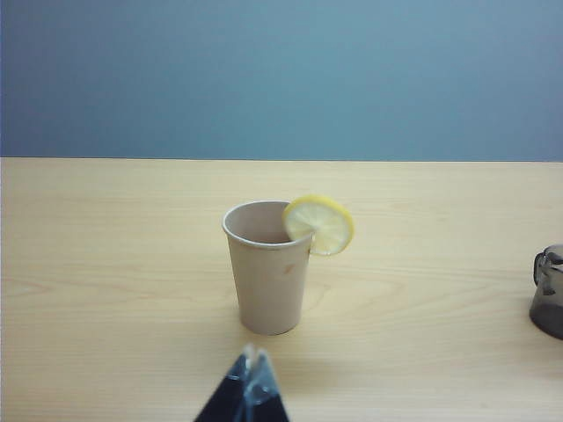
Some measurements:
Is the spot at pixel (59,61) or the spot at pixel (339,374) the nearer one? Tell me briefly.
The spot at pixel (339,374) is closer to the camera.

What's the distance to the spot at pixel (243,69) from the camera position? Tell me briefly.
I'd say 660 mm.

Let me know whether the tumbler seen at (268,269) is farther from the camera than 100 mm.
yes

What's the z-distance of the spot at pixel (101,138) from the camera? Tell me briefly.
714 mm or so.

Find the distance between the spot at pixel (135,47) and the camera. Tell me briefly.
I'd estimate 646 mm.

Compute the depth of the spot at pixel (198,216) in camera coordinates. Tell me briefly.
Around 524 mm.

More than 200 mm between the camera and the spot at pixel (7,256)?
yes

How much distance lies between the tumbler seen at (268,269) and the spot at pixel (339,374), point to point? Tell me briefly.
roughly 94 mm

